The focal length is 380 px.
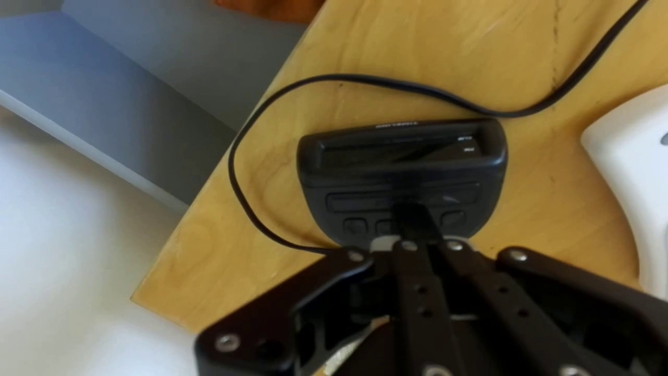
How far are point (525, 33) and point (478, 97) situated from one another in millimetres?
34

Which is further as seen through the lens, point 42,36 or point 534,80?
point 42,36

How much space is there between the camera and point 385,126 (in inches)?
7.71

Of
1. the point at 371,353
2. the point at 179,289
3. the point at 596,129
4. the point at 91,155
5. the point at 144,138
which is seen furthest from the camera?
the point at 144,138

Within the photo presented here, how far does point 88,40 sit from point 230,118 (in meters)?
0.160

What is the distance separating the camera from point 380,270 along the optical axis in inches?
4.83

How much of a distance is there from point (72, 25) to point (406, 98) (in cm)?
39.5

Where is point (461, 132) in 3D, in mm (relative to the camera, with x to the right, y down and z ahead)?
(61, -28, 186)

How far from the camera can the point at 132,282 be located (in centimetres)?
34.7

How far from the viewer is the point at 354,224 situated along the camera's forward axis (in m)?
0.190

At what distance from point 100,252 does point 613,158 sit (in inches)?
15.18

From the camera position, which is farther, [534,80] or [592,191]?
[592,191]

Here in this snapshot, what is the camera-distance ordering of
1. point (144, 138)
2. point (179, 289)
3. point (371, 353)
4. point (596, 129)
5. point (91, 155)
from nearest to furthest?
point (371, 353), point (596, 129), point (179, 289), point (91, 155), point (144, 138)

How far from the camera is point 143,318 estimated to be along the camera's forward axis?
332 mm

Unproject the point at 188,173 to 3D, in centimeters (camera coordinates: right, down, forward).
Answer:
(-13.6, -1.5, 35.3)

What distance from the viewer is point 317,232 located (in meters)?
0.242

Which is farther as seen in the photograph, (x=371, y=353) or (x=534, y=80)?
(x=534, y=80)

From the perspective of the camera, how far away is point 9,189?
332mm

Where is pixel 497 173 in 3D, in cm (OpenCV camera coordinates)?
(7.3, -0.7, 17.3)

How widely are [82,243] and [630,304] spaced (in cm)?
38.6

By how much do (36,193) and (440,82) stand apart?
36.0cm

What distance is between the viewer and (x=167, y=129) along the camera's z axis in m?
0.378

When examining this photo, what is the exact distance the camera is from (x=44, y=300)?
295 millimetres
